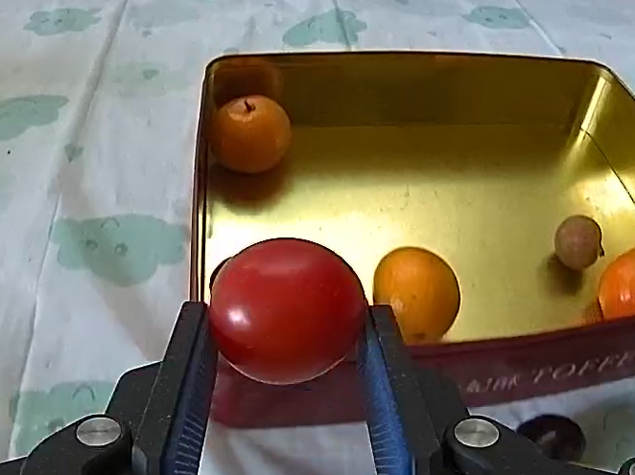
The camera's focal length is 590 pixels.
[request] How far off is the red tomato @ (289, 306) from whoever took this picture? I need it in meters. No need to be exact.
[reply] Somewhere near 0.11 meters.
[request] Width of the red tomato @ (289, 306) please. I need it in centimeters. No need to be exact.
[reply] I'd estimate 3 centimeters.
